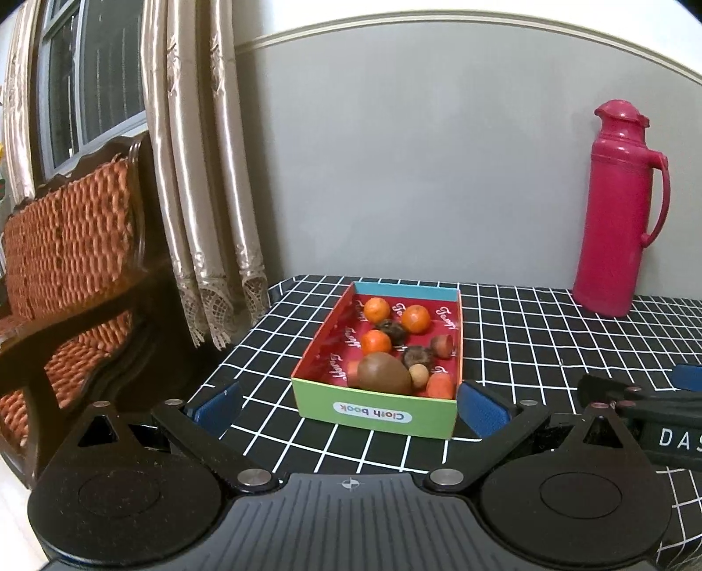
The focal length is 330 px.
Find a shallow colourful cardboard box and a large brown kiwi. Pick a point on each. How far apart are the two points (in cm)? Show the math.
Shallow colourful cardboard box: at (323, 395), depth ≈ 31.6 cm
Large brown kiwi: at (381, 373), depth ≈ 33.2 cm
Offset in the image plane ≈ 6.2 cm
Depth offset = 33.2 - 31.6 = 1.6 cm
Distance = √(offset in the image plane² + depth offset²) = √(6.2² + 1.6²) = 6.4 cm
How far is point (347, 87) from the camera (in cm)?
55.2
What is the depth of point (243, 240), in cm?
67.5
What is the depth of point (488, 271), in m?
0.631
